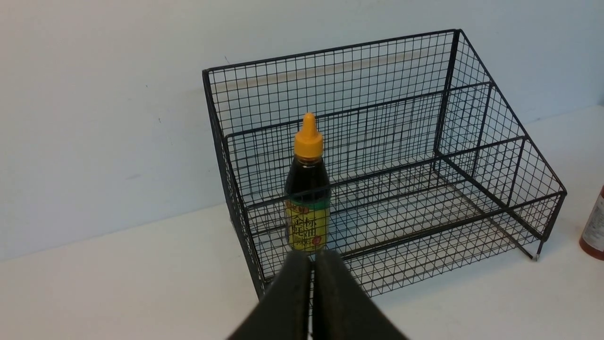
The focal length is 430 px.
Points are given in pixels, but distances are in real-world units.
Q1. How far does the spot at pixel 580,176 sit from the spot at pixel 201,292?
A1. 64.4 cm

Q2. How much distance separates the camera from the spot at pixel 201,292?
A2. 53.7 cm

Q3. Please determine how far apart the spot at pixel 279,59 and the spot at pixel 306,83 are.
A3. 7.2 cm

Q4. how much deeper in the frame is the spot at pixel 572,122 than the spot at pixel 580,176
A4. 15.1 cm

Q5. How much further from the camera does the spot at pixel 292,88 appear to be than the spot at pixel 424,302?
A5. 7.8 cm

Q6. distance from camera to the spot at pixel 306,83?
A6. 60.0 cm

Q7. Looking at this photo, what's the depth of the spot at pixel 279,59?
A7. 53.9 cm

